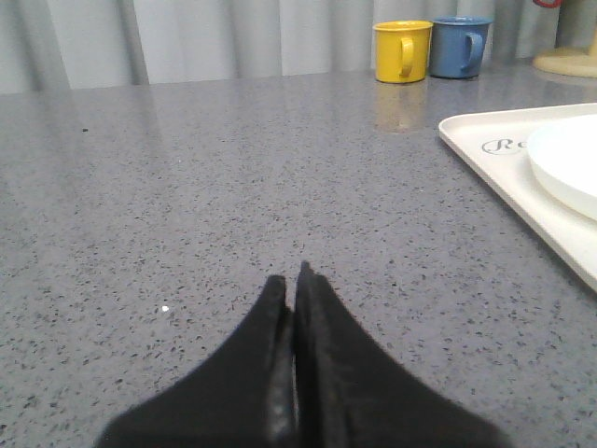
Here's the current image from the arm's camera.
The camera is separated from pixel (323, 305) by 10.0cm.
The actual distance between pixel (93, 263) and pixel (437, 257) is close to 19.6cm.
Relative to the camera, pixel (177, 350) sits at a depth of 20.1cm.
In camera coordinates, pixel (193, 215) has a depth of 31.1cm.
The distance from pixel (490, 194) to pixel (346, 352) is 26.5cm.
The depth of pixel (93, 263) is 26.7cm.
